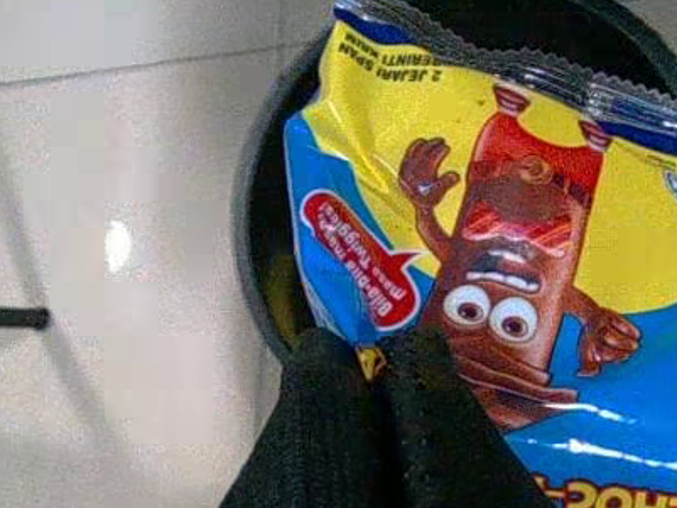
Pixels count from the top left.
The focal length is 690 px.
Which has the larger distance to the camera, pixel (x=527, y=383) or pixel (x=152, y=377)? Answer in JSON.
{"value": "pixel (x=152, y=377)"}
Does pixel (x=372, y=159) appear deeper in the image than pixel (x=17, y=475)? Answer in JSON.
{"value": false}
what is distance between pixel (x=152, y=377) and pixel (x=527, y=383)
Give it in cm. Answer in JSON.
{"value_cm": 63.7}
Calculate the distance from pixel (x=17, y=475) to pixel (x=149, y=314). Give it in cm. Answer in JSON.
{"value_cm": 25.8}
